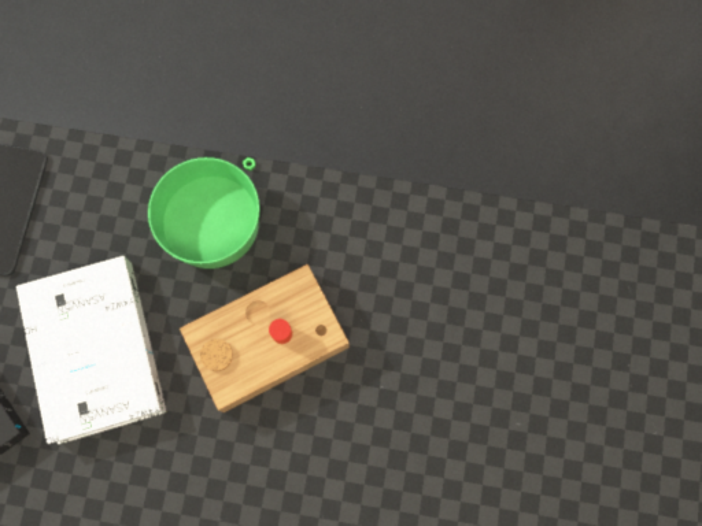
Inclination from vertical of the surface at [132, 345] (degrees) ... 90 degrees
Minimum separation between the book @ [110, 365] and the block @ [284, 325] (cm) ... 4 centimetres
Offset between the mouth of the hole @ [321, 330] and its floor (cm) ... 1 centimetre
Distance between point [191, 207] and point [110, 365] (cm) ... 21 centimetres
